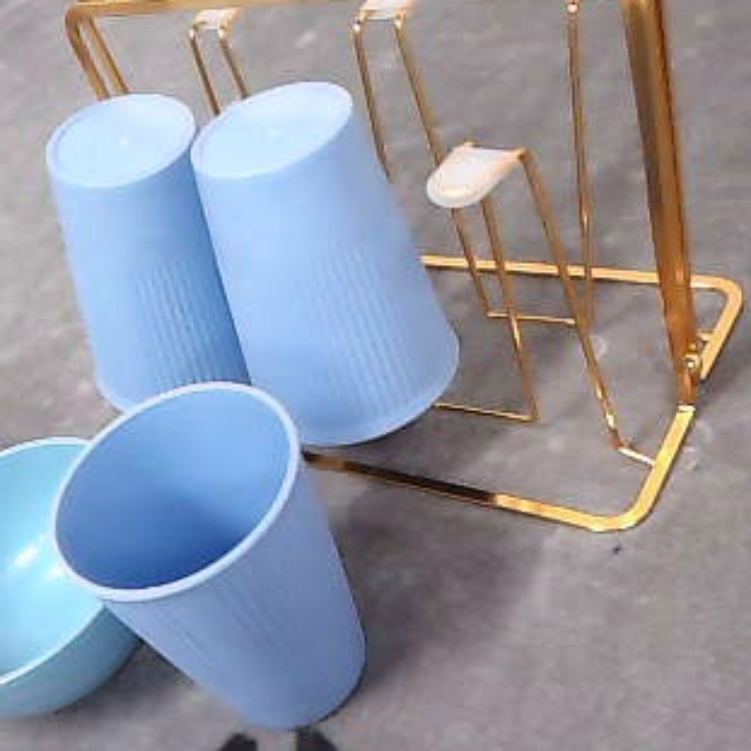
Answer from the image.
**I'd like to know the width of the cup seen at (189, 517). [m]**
0.070 m

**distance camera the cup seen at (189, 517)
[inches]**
14.9 in

